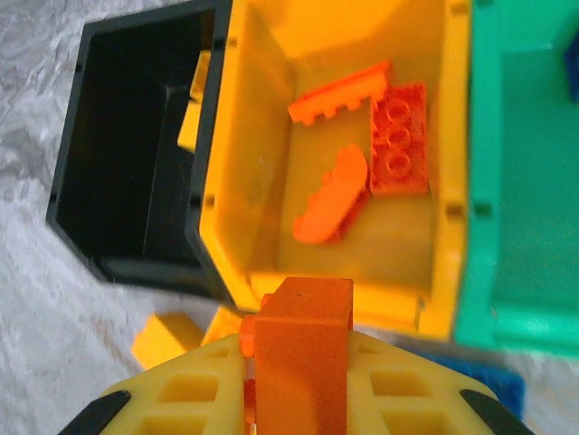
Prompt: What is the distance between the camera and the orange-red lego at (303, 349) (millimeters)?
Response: About 70 millimeters.

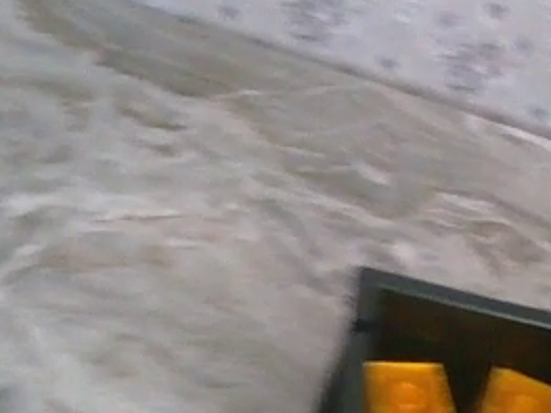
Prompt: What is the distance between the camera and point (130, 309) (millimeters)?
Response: About 413 millimeters.

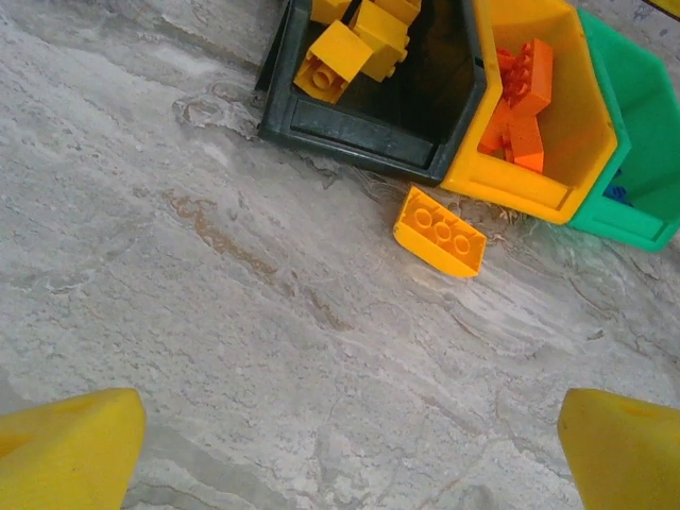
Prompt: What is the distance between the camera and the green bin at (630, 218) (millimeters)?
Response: About 338 millimeters.

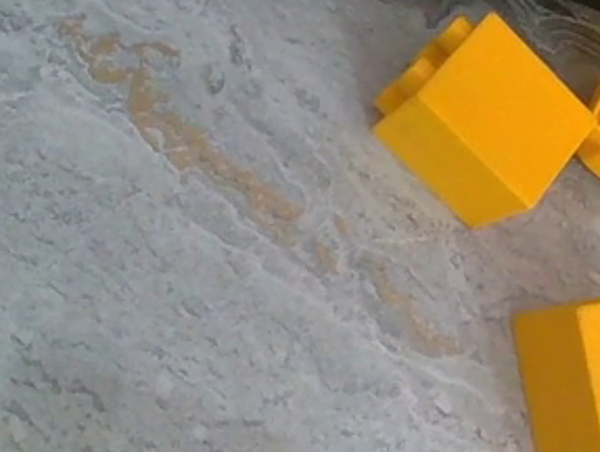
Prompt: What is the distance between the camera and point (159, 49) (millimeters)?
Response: About 203 millimeters.

